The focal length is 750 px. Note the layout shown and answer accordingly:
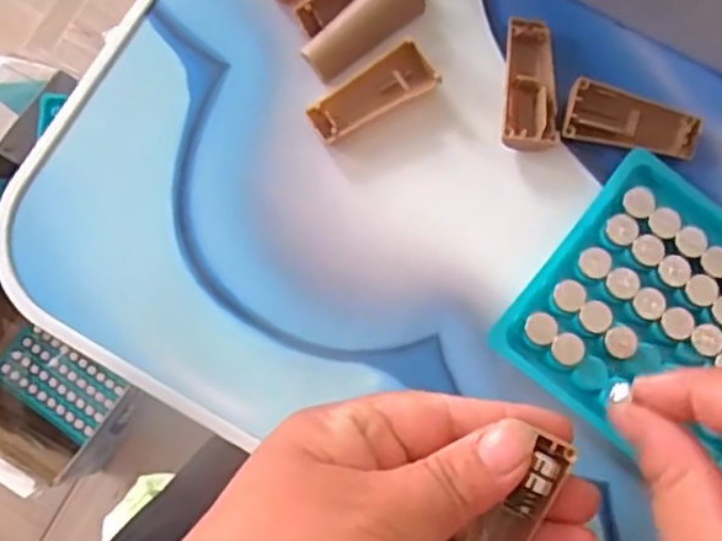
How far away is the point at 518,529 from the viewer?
22.4 cm

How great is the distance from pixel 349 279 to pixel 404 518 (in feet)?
0.321

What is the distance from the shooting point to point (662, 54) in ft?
0.948

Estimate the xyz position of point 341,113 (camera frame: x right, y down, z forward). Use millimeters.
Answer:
(-7, -59, 281)

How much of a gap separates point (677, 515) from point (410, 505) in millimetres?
74

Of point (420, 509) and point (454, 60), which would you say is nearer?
point (420, 509)

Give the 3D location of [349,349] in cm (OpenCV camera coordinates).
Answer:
(-0.4, 2.9, 26.9)

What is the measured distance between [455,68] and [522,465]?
153 mm

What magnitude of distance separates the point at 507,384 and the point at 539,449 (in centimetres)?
4.3

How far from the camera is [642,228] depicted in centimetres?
26.7

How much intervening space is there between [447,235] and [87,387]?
564mm

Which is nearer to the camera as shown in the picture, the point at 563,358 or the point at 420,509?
the point at 420,509

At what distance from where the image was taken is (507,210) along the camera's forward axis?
280mm

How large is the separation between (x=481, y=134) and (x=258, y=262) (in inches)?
3.84

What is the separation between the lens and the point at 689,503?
8.06 inches

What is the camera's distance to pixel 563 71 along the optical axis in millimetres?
286

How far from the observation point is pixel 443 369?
0.267 meters

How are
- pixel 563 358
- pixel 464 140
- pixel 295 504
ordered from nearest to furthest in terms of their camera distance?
pixel 295 504 < pixel 563 358 < pixel 464 140

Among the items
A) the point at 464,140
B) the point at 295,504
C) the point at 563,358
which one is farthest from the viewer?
the point at 464,140

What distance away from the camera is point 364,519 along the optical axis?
0.195 m

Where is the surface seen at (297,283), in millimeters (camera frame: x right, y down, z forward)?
(-23, 5, 272)

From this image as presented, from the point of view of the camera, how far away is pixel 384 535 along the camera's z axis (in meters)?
0.195

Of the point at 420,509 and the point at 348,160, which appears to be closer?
the point at 420,509
